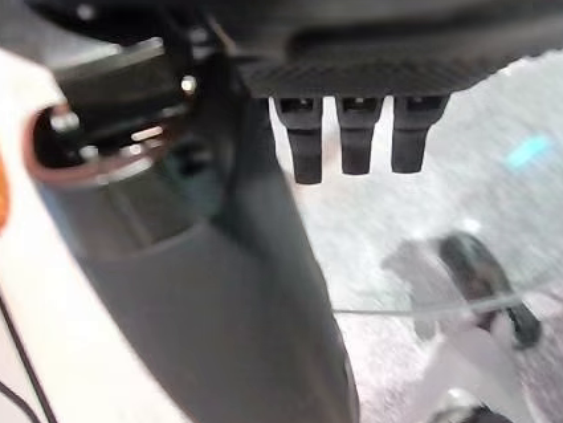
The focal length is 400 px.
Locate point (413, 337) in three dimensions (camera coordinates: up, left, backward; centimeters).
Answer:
(-19.2, -20.2, -59.8)

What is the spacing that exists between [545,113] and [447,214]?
177 mm

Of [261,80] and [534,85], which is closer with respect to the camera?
[261,80]

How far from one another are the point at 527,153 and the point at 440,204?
13.0cm

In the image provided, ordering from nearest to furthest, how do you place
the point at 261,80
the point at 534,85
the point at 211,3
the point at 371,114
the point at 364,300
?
the point at 211,3 < the point at 261,80 < the point at 371,114 < the point at 534,85 < the point at 364,300

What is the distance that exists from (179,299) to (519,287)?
0.568 meters

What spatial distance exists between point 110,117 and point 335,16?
0.031 meters

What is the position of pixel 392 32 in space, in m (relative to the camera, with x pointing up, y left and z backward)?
(0.023, -0.015, -0.051)

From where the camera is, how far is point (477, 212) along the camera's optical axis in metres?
0.530

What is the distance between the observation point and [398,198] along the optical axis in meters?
0.593

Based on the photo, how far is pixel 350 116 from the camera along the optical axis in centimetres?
13.0

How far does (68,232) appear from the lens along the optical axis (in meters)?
0.053

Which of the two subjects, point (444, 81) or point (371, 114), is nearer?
point (444, 81)

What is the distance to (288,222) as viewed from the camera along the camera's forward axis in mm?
62

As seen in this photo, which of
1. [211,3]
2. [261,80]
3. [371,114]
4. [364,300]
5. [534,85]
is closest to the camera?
[211,3]

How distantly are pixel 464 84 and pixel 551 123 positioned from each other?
1.668 feet

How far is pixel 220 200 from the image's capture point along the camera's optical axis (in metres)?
0.052

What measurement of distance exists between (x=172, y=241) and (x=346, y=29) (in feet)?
0.115

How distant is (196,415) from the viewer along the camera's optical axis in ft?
0.236

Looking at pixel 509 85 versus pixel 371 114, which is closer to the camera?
pixel 371 114

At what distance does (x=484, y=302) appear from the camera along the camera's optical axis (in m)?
0.528

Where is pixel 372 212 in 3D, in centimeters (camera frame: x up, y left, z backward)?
(-0.1, -14.5, -62.2)

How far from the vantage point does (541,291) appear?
1.630 ft
